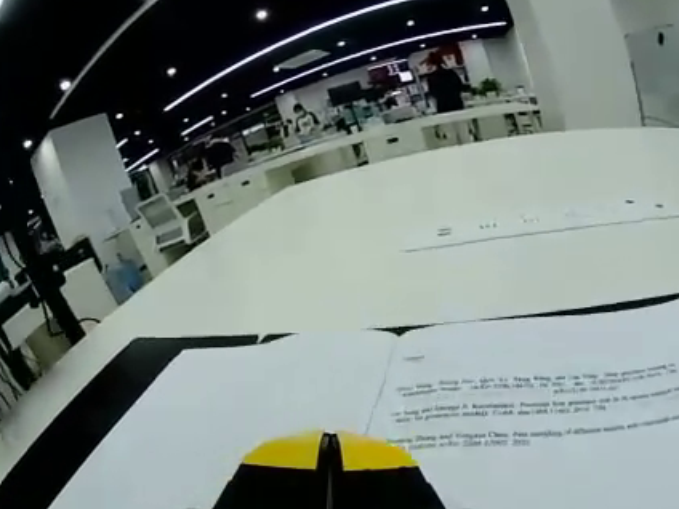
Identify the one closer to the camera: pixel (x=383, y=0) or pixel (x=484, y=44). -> Pixel (x=383, y=0)
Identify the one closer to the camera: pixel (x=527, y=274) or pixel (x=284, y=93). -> Pixel (x=527, y=274)
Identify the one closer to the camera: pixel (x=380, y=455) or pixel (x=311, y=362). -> Pixel (x=380, y=455)
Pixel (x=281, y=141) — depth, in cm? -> 541 centimeters
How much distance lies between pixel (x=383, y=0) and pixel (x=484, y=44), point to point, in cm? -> 273 centimeters
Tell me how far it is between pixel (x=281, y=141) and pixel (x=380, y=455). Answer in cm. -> 576 centimeters
